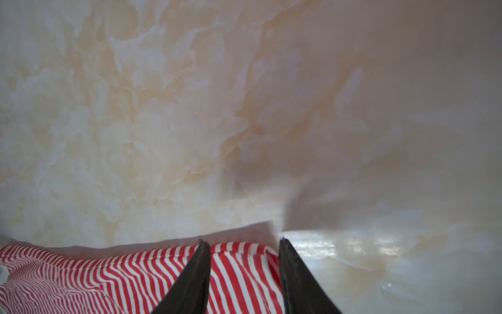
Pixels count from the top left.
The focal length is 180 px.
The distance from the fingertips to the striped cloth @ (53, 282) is 272 millimetres.
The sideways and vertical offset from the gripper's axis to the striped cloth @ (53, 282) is 226 millimetres to the left and 139 millimetres down.
